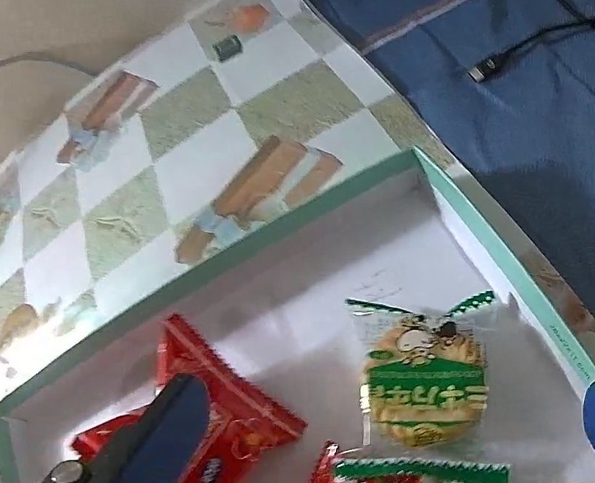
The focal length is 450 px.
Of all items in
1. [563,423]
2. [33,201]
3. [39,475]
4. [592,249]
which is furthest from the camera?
[33,201]

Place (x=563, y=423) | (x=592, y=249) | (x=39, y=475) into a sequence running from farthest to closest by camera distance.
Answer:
(x=39, y=475) → (x=592, y=249) → (x=563, y=423)

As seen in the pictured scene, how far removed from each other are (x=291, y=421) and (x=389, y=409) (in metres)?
0.048

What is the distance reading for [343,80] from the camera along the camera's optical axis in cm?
27.1

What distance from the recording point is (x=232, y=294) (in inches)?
8.76

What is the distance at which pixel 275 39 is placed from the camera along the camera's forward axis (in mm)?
313

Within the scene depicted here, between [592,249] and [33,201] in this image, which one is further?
[33,201]

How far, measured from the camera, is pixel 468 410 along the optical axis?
15.0 cm

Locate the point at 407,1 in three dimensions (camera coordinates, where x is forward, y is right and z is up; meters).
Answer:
(0.298, 0.075, 0.181)

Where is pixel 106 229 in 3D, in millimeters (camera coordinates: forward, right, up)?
(283, -129, 8)

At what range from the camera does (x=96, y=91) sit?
13.96 inches

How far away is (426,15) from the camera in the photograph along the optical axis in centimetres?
28.5

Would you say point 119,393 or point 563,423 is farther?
point 119,393

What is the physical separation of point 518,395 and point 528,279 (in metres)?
0.050

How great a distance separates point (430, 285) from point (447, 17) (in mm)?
201

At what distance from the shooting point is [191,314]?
0.224 meters

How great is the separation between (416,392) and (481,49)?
0.220 metres

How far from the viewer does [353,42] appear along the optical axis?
0.291m

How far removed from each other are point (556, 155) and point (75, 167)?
0.338 meters

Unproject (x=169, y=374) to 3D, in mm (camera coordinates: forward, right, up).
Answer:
(179, -55, -55)

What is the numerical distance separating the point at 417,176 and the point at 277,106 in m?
0.113

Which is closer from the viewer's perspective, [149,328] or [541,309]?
[541,309]

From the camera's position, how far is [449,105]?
0.794ft
